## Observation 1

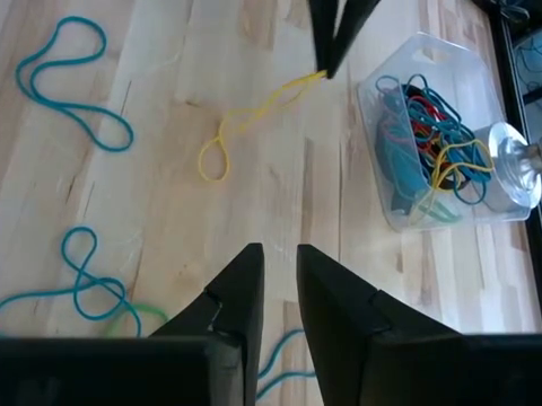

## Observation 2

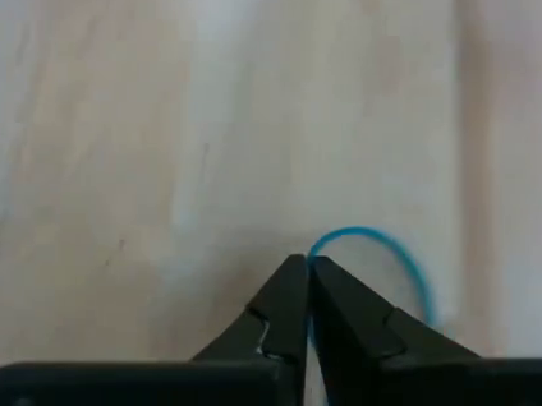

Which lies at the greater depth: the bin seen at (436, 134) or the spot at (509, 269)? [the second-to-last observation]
the spot at (509, 269)
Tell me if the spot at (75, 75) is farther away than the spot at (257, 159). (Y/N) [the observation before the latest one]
N
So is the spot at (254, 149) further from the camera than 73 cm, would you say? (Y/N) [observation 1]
N
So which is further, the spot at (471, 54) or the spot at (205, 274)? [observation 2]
the spot at (471, 54)
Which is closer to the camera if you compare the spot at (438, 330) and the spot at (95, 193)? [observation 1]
the spot at (438, 330)
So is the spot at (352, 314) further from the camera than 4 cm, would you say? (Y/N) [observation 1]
Y
